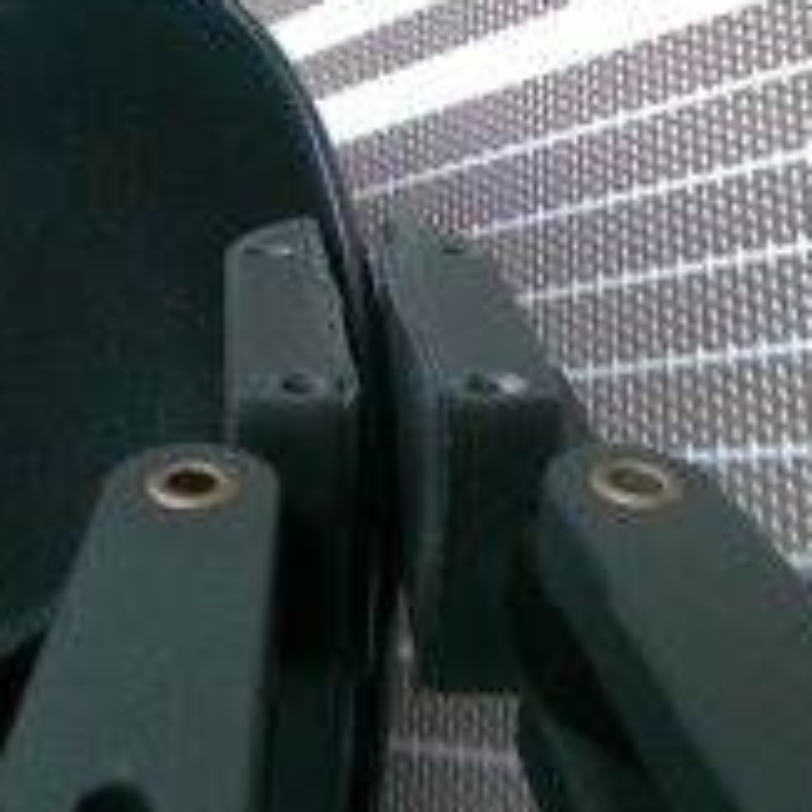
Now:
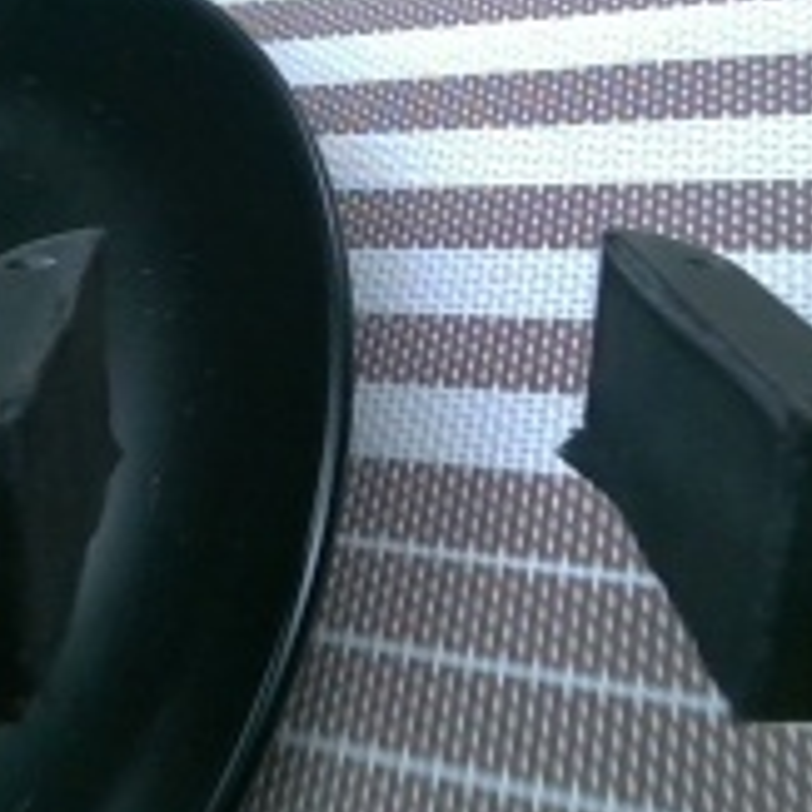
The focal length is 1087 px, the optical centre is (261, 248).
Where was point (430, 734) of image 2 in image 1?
[701, 250]
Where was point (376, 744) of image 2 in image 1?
[655, 275]
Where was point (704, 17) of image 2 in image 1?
out of view
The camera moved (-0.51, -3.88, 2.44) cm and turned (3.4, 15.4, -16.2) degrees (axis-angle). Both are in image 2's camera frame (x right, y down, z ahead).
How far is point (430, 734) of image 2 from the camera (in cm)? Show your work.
Match in image 1: (701, 250)
Lens distortion: small
Without the rotation = (701, 250) rotated by (-3.4, -15.4, 16.2) degrees = (367, 388)
Parallax in y = 388 − 734 = -346 px
Pixels from centre = 388 − 248 = 140 px
Depth = (focal length × move down − pixels from centre × move ahead) ÷ parallax = (1087 × (-3.88) − 140 × 2.44) ÷ (-346) = (-4217.56 − 341.6) ÷ (-346) = -4559.16 ÷ (-346) = 13.2 cm
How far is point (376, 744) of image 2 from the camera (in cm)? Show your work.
Match in image 1: (655, 275)
Lens distortion: small
Without the rotation = (655, 275) rotated by (-3.4, -15.4, 16.2) degrees = (321, 400)
Parallax in y = 400 − 744 = -344 px
Pixels from centre = 400 − 248 = 152 px
Depth = (focal length × move down − pixels from centre × move ahead) ÷ parallax = (1087 × (-3.88) − 152 × 2.44) ÷ (-344) = (-4217.56 − 370.88) ÷ (-344) = -4588.44 ÷ (-344) = 13.3 cm
